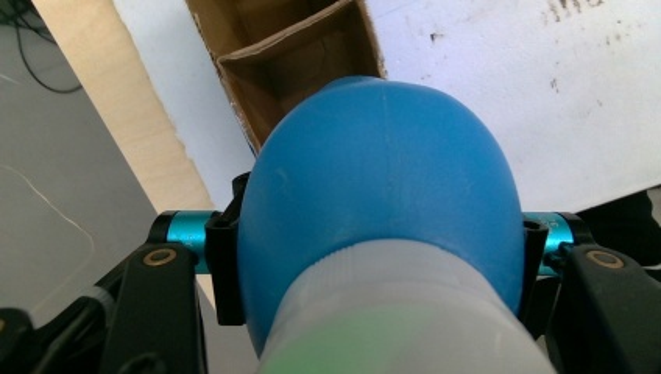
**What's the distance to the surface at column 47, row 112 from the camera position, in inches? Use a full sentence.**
Measured from the camera, the surface at column 47, row 112 is 44.1 in away.

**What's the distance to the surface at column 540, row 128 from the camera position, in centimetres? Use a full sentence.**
Along the camera's viewing axis, the surface at column 540, row 128 is 38.4 cm out.

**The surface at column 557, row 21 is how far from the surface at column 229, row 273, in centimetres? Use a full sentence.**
The Euclidean distance from the surface at column 229, row 273 to the surface at column 557, row 21 measures 42.2 cm.

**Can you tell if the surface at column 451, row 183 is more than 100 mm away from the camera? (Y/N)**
N.

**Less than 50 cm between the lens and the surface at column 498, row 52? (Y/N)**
Y.

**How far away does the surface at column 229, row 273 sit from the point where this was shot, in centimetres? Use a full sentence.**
In this image, the depth of the surface at column 229, row 273 is roughly 8.8 cm.

